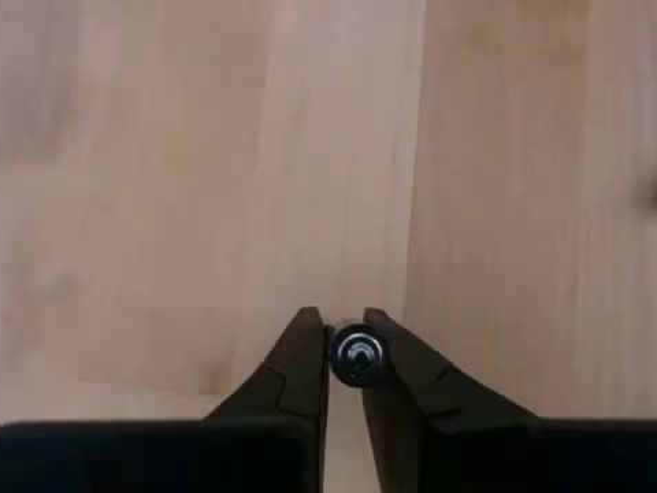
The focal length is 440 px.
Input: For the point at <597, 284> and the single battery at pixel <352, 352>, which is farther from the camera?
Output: the point at <597, 284>
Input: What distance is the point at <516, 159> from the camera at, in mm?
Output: 128 mm
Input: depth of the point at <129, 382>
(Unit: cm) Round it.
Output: 12 cm
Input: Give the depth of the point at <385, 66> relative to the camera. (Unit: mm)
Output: 133 mm
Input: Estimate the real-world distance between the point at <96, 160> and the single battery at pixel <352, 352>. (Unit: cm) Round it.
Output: 10 cm
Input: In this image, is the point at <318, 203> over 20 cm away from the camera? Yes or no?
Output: no
